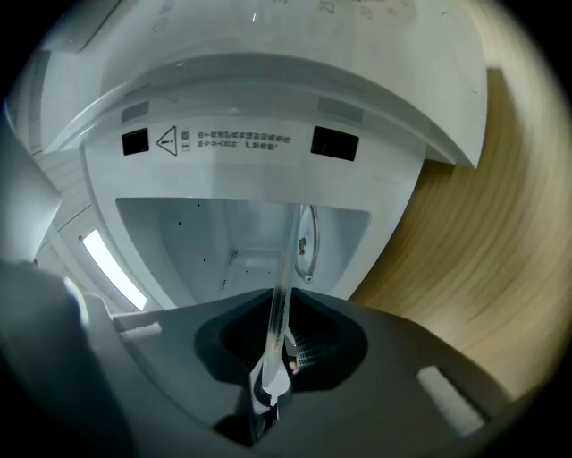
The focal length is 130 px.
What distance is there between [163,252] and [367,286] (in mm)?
234

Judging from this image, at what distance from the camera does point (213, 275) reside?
0.289 metres

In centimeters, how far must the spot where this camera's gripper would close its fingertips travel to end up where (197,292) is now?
19.9

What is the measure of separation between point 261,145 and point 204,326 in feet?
0.286

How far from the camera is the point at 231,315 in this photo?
2.42 inches

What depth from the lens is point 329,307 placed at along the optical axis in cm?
7.2

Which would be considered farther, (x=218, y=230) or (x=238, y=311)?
(x=218, y=230)

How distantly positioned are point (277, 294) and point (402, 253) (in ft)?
0.341

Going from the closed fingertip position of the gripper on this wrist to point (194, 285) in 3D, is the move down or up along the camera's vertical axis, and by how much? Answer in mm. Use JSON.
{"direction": "down", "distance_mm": 53}

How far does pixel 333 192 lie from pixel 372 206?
27 mm

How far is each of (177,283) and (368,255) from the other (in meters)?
0.230

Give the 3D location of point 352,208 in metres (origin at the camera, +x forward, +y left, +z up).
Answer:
(0.072, -0.038, 0.010)

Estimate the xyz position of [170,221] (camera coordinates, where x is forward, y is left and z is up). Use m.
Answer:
(0.154, 0.162, 0.007)

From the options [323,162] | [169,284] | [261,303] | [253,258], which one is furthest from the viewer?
[253,258]

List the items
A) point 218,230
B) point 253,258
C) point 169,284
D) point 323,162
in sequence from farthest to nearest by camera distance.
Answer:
point 253,258 > point 218,230 > point 169,284 > point 323,162

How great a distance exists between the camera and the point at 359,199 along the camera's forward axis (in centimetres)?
6.9

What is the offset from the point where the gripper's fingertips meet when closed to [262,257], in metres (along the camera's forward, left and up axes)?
(0.330, 0.072, -0.050)

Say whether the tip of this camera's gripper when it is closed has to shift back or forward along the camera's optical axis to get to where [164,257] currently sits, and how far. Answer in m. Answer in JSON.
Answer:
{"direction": "forward", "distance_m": 0.024}

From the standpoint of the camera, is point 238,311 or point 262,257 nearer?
point 238,311

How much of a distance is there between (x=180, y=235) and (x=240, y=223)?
0.699 ft

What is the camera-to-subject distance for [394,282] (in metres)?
0.090

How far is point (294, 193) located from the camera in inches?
2.59

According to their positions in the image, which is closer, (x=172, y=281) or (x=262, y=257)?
(x=172, y=281)

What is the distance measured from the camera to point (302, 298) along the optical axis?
8.6cm

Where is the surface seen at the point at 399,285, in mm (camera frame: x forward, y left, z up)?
(84, -91, -48)

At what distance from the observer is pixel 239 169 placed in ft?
0.189

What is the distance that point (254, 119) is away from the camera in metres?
0.047
